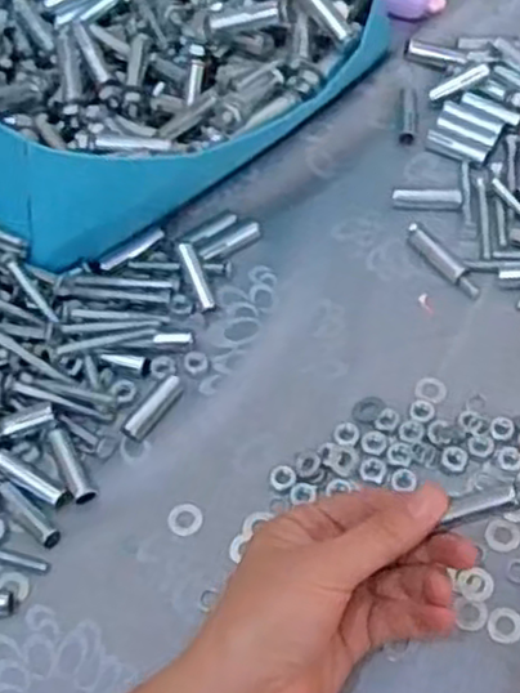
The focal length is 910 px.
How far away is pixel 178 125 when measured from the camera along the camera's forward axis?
1.698ft

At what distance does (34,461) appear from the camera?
455mm

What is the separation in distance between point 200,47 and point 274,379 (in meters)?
0.190

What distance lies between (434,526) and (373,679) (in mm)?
85

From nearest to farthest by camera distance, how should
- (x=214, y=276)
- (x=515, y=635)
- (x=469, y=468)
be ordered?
(x=515, y=635) → (x=469, y=468) → (x=214, y=276)

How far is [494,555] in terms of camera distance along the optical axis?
41.3 centimetres

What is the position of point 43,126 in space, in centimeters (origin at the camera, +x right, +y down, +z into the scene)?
(-11.6, -11.7, 51.5)

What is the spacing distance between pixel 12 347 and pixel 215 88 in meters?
0.177

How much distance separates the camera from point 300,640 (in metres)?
0.325

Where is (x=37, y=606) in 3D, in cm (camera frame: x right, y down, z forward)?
(-10.3, 12.0, 41.5)

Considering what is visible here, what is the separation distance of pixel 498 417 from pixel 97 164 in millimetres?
231

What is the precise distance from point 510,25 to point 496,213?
0.163 m

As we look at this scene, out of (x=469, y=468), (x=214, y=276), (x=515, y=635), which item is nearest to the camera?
(x=515, y=635)

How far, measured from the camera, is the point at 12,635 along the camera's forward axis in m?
0.408

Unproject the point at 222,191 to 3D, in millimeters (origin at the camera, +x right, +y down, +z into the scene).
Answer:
(-21, -89, 544)

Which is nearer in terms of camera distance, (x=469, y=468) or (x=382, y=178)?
(x=469, y=468)

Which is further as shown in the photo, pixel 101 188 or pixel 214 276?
pixel 214 276

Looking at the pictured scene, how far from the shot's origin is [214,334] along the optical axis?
49.3 cm

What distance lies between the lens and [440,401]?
46.0 centimetres

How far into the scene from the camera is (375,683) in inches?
15.10

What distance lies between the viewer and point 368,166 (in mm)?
554

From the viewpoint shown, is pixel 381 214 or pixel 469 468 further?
pixel 381 214

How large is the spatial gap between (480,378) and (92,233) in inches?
8.40
